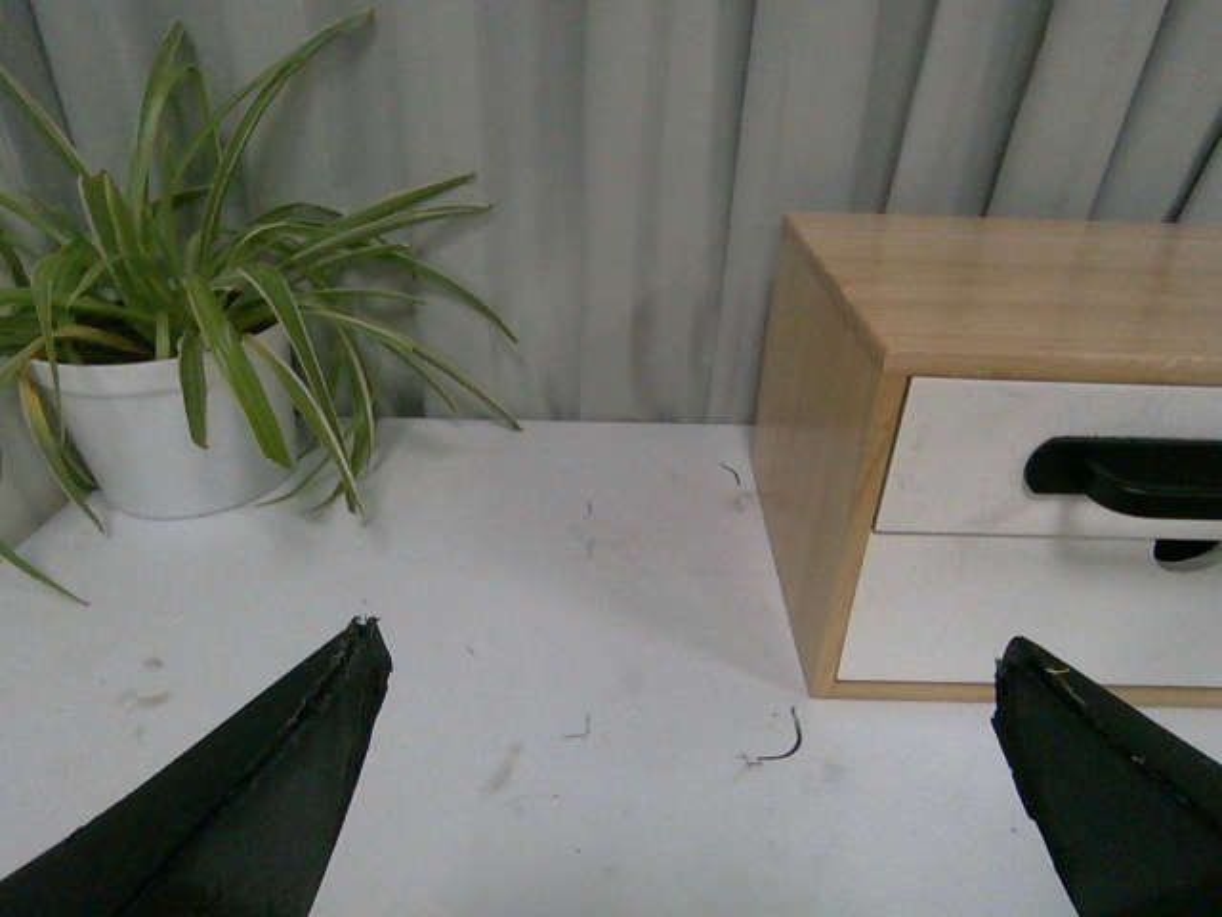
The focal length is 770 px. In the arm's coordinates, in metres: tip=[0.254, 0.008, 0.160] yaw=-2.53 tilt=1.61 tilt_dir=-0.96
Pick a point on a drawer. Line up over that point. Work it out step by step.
Drawer: pixel (963, 447)
Where the gripper would land: below the image
Error right in the image ≈ 0.152 m
Error up in the image ≈ 0.222 m
Image right, in the arm's axes = (cos(yaw), sin(yaw)) = (cos(-2.53), sin(-2.53)) = (-0.819, -0.574)
Image up, in the arm's axes = (-sin(yaw), cos(yaw)) = (0.574, -0.819)
Move = error right * image right + error up * image up = 0.152 * (-0.819, -0.574) + 0.222 * (0.574, -0.819) = (0.003, -0.269) m
Target = tip + move = (0.254, 0.008) + (0.003, -0.269) = (0.257, -0.261) m
Distance to move = sqrt(0.003^2 + (-0.269)^2) = 0.269 m
Lined up already (within 0.02 m)? 0.269 >= 0.02, so no
